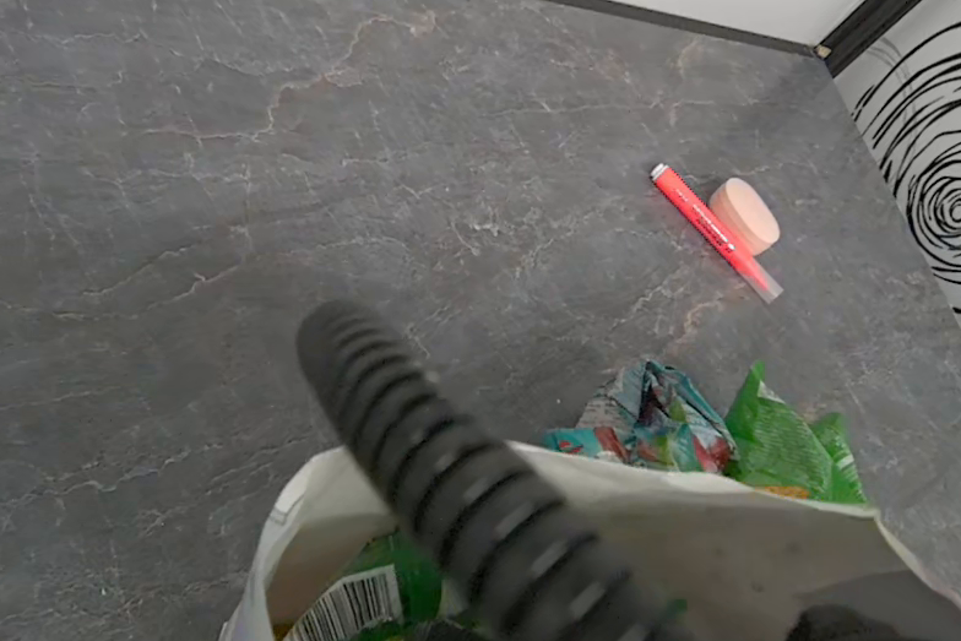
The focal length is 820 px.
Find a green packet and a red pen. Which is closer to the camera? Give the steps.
Green packet: at (794, 456), depth ≈ 49.2 cm
Red pen: at (680, 195), depth ≈ 64.7 cm
Compare the depths: 49.2 < 64.7
Closer to the camera: green packet
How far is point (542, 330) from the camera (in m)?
0.53
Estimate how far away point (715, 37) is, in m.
0.81
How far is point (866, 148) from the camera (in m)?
0.83
